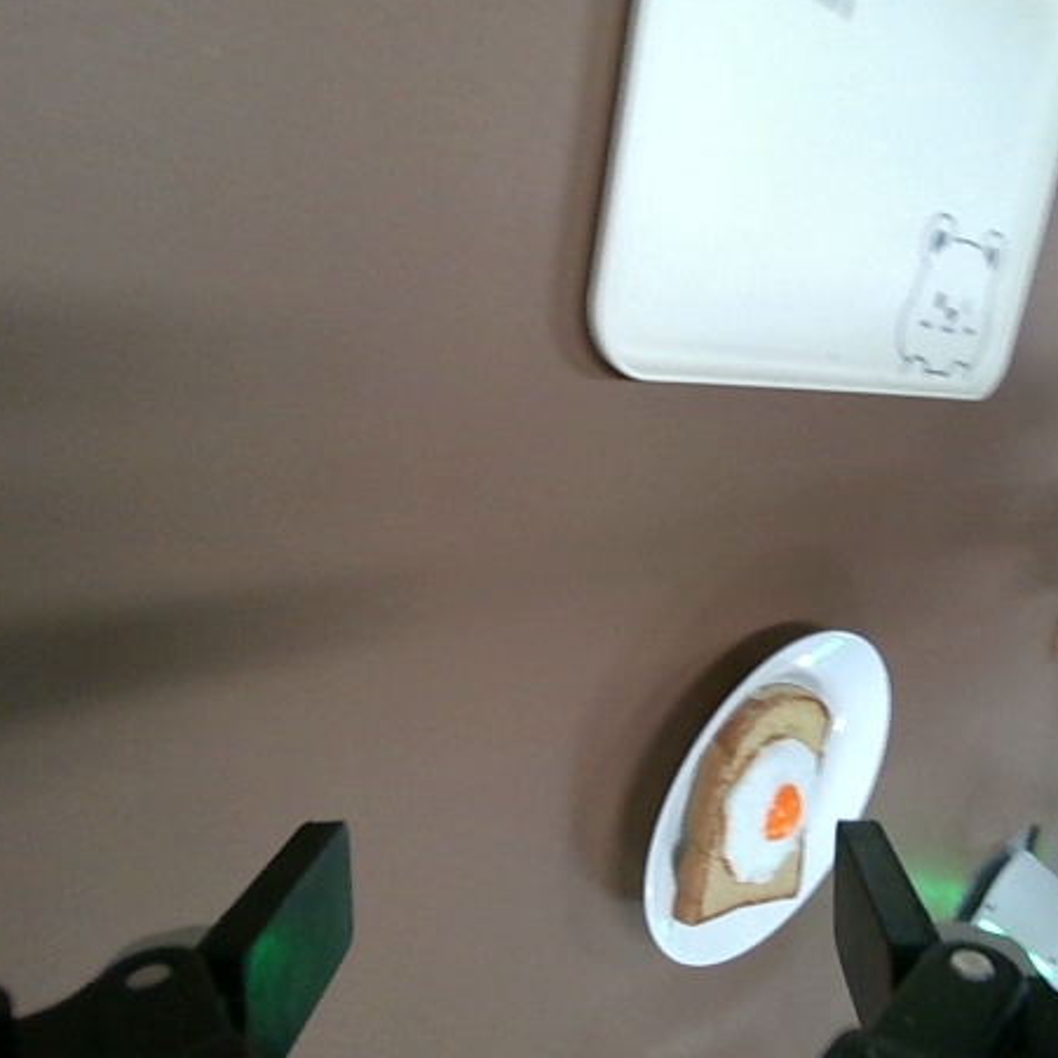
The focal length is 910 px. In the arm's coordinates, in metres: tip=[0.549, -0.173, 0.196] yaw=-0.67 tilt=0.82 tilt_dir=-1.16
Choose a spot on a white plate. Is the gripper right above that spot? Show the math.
White plate: pixel (833, 665)
Going straight down, the gripper lands at: (202, 515)
Offset right in the picture: about 0.330 m
Offset up in the picture: about -0.211 m
Picture right, in the arm's axes = (cos(yaw), sin(yaw)) = (cos(-0.67), sin(-0.67)) = (0.784, -0.621)
Picture up, in the arm's axes = (-sin(yaw), cos(yaw)) = (0.621, 0.784)
Move = offset right * picture right + offset up * picture up = 0.330 * (0.784, -0.621) + (-0.211) * (0.621, 0.784) = (0.128, -0.370) m
Goal = tip + move = (0.549, -0.173) + (0.128, -0.370) = (0.677, -0.543) m
Distance to move = sqrt(0.128^2 + (-0.370)^2) = 0.392 m
Lined up (within 0.02 m)? 0.392 >= 0.02, so no
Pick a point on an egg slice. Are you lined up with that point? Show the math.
Egg slice: pixel (770, 794)
Going straight down, the gripper lands at: (202, 515)
Offset right in the picture: about 0.264 m
Offset up in the picture: about -0.268 m
Picture right, in the arm's axes = (cos(yaw), sin(yaw)) = (cos(-0.67), sin(-0.67)) = (0.784, -0.621)
Picture up, in the arm's axes = (-sin(yaw), cos(yaw)) = (0.621, 0.784)
Move = offset right * picture right + offset up * picture up = 0.264 * (0.784, -0.621) + (-0.268) * (0.621, 0.784) = (0.041, -0.374) m
Goal = tip + move = (0.549, -0.173) + (0.041, -0.374) = (0.590, -0.547) m
Distance to move = sqrt(0.041^2 + (-0.374)^2) = 0.376 m
Lined up (within 0.02 m)? 0.376 >= 0.02, so no
